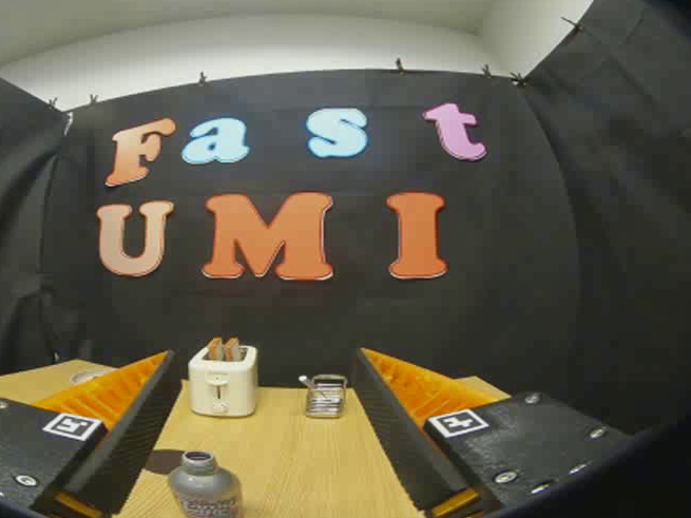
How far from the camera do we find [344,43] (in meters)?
1.564

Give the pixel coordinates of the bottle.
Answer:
[207,493]

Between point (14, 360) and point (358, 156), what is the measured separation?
1.311 meters

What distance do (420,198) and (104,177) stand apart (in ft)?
3.368

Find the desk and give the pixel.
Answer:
(309, 463)

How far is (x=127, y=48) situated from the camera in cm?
135.8

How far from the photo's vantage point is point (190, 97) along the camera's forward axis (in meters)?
0.968

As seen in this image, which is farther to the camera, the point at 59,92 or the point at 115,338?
the point at 59,92

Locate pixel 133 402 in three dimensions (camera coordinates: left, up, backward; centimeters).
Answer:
(6.5, -5.7, -8.8)

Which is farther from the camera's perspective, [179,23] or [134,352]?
[179,23]

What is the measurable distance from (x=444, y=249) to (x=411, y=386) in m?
0.890

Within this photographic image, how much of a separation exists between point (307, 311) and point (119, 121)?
100.3 centimetres

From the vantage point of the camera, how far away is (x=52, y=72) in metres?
1.260

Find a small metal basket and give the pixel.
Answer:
(326, 396)

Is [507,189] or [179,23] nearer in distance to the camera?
[507,189]

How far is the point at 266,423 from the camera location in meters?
0.631

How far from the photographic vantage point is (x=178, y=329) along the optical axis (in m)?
0.902

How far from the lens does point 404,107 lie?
1005mm

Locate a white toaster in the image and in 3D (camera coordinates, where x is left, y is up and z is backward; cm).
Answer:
[223, 380], at (21.8, -27.0, -59.1)

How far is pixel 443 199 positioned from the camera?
983 millimetres

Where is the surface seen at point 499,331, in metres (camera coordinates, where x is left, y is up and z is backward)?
(-0.480, -0.253, -0.961)
